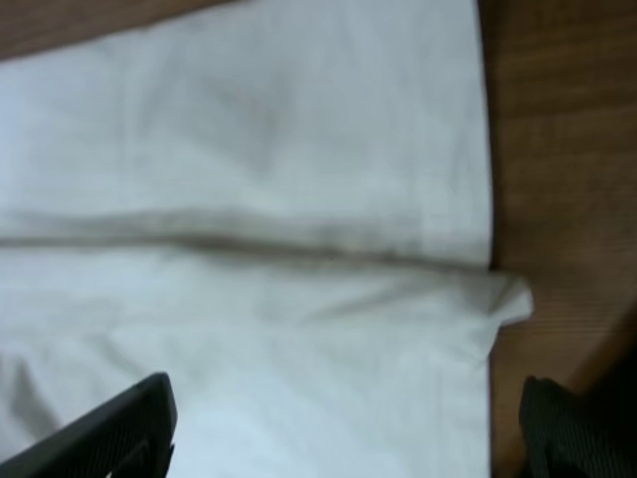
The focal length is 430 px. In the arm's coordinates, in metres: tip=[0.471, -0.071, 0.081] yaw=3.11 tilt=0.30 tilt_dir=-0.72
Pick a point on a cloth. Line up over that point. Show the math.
Cloth: pixel (244, 132)
Going straight down, the gripper lands at: (408, 271)
Gap right in the image ≈ -0.071 m
Gap up in the image ≈ 0.057 m
Image right, in the arm's axes = (cos(yaw), sin(yaw)) = (cos(3.11), sin(3.11)) = (-1.000, 0.032)
Image up, in the arm's axes = (-sin(yaw), cos(yaw)) = (-0.032, -1.000)
Move = gap right × image right + gap up × image up = -0.071 × (-1.000, 0.032) + 0.057 × (-0.032, -1.000) = (0.069, -0.059) m
Goal = tip + move = (0.471, -0.071) + (0.069, -0.059) = (0.540, -0.130) m
Length of the move = √(0.069² + (-0.059)²) = 0.091 m
Lined up before moving (within 0.02 m)? 0.091 ≥ 0.02, so no
